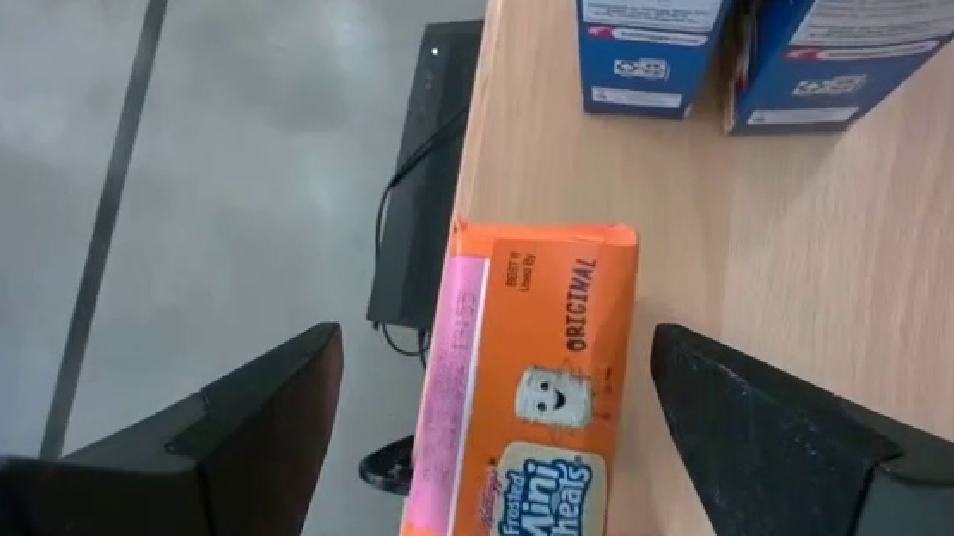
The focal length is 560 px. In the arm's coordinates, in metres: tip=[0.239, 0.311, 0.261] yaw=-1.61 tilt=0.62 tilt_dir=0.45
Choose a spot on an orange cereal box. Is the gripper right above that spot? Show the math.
Orange cereal box: pixel (516, 426)
Where the gripper would land: (505, 350)
Error right in the image ≈ 0.004 m
Error up in the image ≈ -0.014 m
Image right, in the arm's axes = (cos(yaw), sin(yaw)) = (cos(-1.61), sin(-1.61)) = (-0.039, -0.999)
Image up, in the arm's axes = (-sin(yaw), cos(yaw)) = (0.999, -0.039)
Move = error right * image right + error up * image up = 0.004 * (-0.039, -0.999) + (-0.014) * (0.999, -0.039) = (-0.014, -0.003) m
New position = tip + move = (0.239, 0.311) + (-0.014, -0.003) = (0.225, 0.308) m
Distance to move = sqrt((-0.014)^2 + (-0.003)^2) = 0.014 m
Lined up (within 0.02 m)? 0.014 < 0.02, so yes
